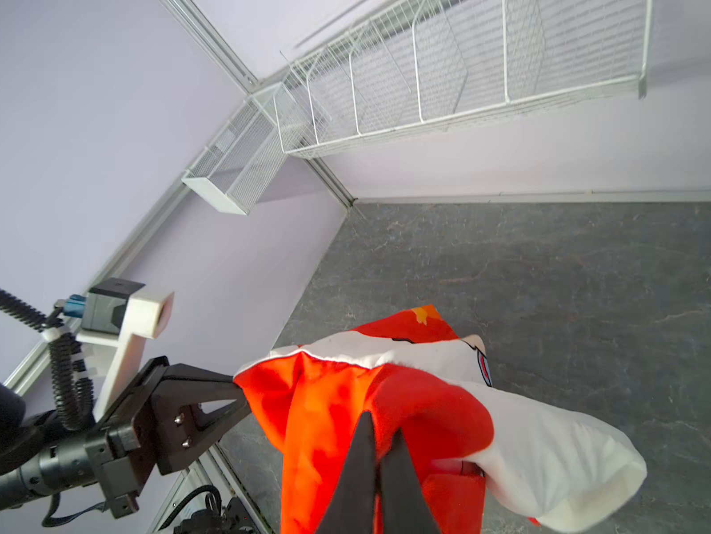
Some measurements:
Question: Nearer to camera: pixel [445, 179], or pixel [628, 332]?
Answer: Of pixel [445, 179] and pixel [628, 332], the lower depth value goes to pixel [628, 332].

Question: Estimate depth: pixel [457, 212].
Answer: The distance between the camera and pixel [457, 212] comes out to 670 millimeters.

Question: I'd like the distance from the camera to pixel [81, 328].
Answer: In this image, the depth of pixel [81, 328] is roughly 225 millimeters.

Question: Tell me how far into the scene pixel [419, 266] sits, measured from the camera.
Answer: In this image, the depth of pixel [419, 266] is roughly 655 millimeters.

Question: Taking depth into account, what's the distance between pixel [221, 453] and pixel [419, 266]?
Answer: The segment joining pixel [221, 453] and pixel [419, 266] has a length of 615 millimeters.

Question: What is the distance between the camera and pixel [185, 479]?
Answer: The range from the camera to pixel [185, 479] is 762 millimeters.

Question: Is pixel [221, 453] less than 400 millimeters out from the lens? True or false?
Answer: False

